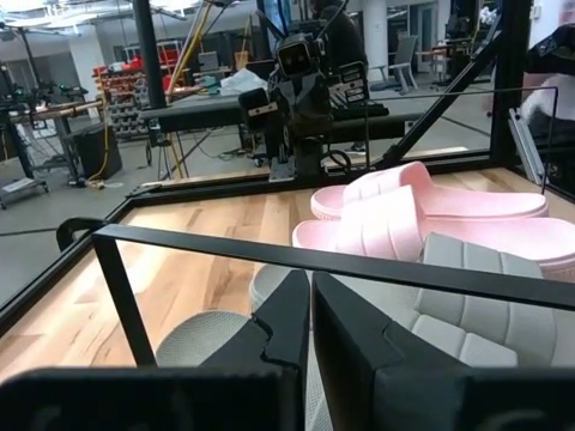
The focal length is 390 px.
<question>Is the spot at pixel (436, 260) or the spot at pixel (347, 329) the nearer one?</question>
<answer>spot at pixel (347, 329)</answer>
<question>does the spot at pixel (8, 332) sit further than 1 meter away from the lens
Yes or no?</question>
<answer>no</answer>
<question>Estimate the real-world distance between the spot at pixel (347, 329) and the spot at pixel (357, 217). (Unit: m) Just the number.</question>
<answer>0.318</answer>
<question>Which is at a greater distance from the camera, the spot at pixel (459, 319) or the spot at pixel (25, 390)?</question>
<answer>spot at pixel (459, 319)</answer>
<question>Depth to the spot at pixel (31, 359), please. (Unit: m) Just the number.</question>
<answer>0.380</answer>
